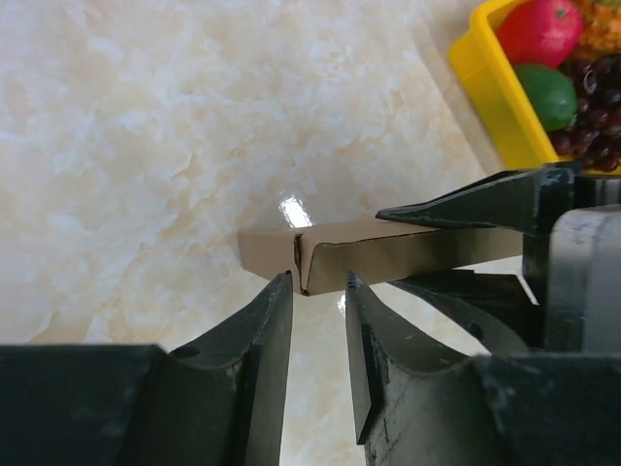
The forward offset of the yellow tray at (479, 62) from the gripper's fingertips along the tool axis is 0.290m.
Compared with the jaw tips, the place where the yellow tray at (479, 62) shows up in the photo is higher.
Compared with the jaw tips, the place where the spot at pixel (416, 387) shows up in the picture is lower.
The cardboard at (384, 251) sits 0.062m from the gripper's fingertips.
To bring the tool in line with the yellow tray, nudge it right.
